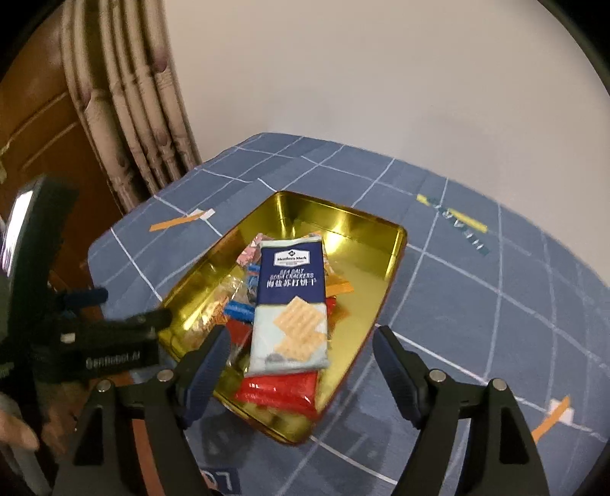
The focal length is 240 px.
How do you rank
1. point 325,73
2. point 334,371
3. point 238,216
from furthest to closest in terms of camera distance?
point 325,73 → point 238,216 → point 334,371

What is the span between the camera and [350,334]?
216 mm

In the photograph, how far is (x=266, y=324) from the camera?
0.163 metres

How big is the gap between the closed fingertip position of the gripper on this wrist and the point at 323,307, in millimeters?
41

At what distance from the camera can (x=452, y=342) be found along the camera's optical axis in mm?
195

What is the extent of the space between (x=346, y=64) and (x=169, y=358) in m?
0.590

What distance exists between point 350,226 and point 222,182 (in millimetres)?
294

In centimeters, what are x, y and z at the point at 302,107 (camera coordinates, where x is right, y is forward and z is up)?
(0.5, 49.5, 39.5)

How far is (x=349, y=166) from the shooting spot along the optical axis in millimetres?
433

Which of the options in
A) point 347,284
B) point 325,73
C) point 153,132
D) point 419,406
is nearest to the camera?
point 419,406

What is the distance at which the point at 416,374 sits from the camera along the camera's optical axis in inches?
2.84

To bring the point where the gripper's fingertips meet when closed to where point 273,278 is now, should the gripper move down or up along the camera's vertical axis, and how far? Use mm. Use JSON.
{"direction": "up", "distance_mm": 25}

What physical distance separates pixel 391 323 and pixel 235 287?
169 mm

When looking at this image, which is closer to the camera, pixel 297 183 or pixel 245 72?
pixel 297 183

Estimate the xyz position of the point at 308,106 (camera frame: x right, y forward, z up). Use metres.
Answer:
(0.018, 0.487, 0.390)

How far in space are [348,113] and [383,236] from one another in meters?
0.357

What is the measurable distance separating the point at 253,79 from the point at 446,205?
598 millimetres

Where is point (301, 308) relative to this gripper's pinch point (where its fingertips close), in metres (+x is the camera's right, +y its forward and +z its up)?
(-0.001, 0.039, 0.004)

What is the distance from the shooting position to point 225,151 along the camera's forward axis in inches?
21.42

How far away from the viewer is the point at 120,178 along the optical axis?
70.2cm

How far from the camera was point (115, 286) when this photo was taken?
0.275 meters

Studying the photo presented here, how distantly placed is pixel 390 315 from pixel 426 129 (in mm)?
382

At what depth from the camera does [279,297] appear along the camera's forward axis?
17.5cm

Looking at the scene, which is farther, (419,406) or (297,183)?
(297,183)

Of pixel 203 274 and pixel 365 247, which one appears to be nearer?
pixel 203 274

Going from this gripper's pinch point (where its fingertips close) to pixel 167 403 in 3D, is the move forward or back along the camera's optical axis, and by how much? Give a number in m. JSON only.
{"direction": "back", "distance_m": 0.073}

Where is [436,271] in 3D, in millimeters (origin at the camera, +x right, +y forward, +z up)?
(167, 255, -9)
